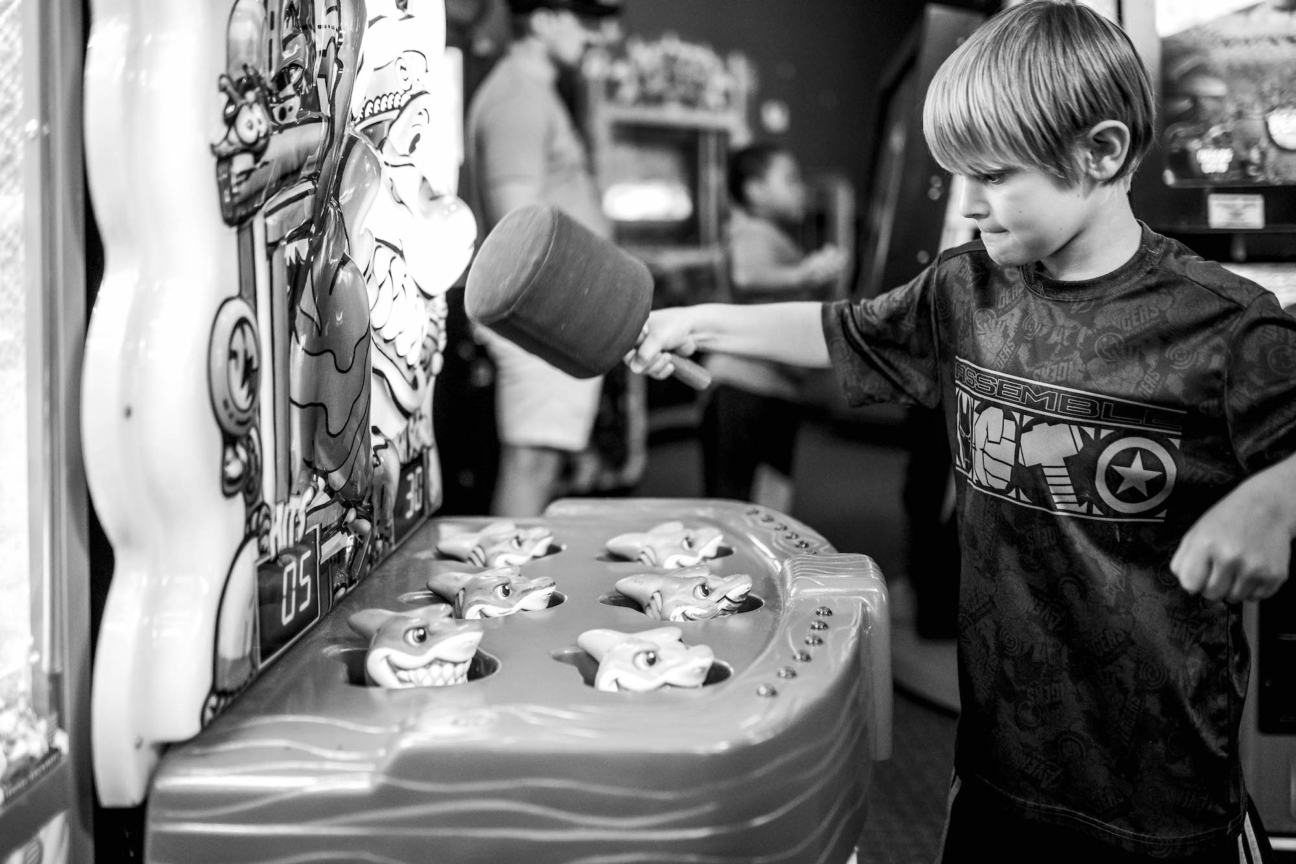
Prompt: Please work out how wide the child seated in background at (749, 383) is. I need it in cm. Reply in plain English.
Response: Edge to edge, the child seated in background at (749, 383) spans 28.8 centimetres.

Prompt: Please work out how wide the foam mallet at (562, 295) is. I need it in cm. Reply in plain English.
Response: Edge to edge, the foam mallet at (562, 295) spans 13.0 centimetres.

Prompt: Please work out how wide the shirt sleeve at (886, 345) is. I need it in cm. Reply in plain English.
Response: Edge to edge, the shirt sleeve at (886, 345) spans 16.1 centimetres.

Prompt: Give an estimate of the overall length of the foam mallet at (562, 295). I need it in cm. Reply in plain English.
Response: Physically, the foam mallet at (562, 295) is about 25.8 centimetres in length.

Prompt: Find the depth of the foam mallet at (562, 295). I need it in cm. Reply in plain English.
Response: The estimated depth of the foam mallet at (562, 295) from the camera is 166.8 centimetres.

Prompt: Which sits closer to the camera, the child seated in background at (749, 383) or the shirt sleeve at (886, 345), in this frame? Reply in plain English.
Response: Comparing the child seated in background at (749, 383) with the shirt sleeve at (886, 345), the nearer to the camera is the shirt sleeve.

